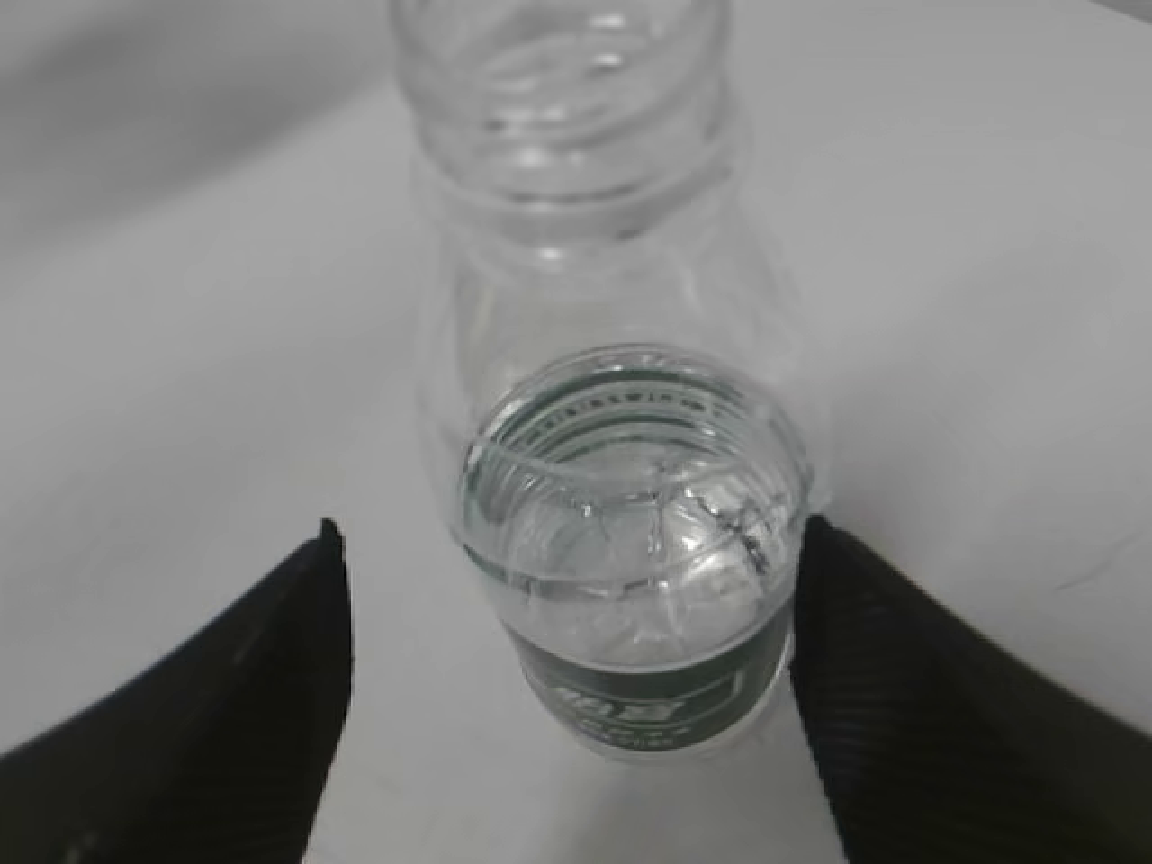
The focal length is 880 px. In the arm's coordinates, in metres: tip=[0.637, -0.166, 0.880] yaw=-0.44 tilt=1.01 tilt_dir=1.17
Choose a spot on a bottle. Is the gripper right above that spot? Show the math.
Bottle: pixel (582, 198)
Going straight down, the gripper lands at: (577, 629)
Error right in the image ≈ 0.001 m
Error up in the image ≈ 0.186 m
Image right, in the arm's axes = (cos(yaw), sin(yaw)) = (cos(-0.44), sin(-0.44)) = (0.905, -0.426)
Image up, in the arm's axes = (-sin(yaw), cos(yaw)) = (0.426, 0.905)
Move = error right × image right + error up × image up = 0.001 × (0.905, -0.426) + 0.186 × (0.426, 0.905) = (0.080, 0.168) m
Target = tip + move = (0.637, -0.166) + (0.080, 0.168) = (0.717, 0.002) m
Distance to move = √(0.080² + 0.168²) = 0.186 m
Lined up (within 0.02 m)? 0.186 ≥ 0.02, so no
